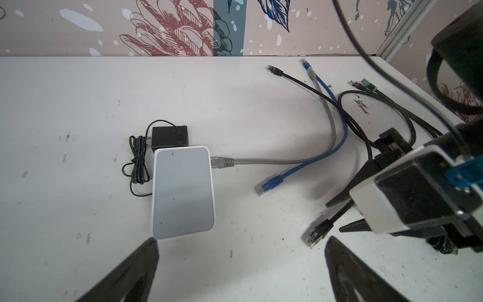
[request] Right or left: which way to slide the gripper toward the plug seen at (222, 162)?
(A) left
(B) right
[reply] (A)
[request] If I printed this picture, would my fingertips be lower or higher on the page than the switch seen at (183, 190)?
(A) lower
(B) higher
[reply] (A)
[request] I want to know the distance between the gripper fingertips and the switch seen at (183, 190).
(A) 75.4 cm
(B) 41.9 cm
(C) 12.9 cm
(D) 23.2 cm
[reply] (C)
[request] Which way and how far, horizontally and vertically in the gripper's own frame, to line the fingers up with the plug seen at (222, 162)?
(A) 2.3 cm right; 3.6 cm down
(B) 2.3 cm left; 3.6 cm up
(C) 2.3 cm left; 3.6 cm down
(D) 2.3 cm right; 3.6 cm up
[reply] (C)
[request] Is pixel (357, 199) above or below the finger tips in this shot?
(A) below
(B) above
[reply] (B)
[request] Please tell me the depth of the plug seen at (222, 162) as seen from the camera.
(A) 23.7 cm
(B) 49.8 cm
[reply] (A)
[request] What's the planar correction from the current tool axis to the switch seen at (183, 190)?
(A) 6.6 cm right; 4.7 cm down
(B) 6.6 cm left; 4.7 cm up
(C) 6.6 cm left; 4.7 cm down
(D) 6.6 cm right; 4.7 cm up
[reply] (C)
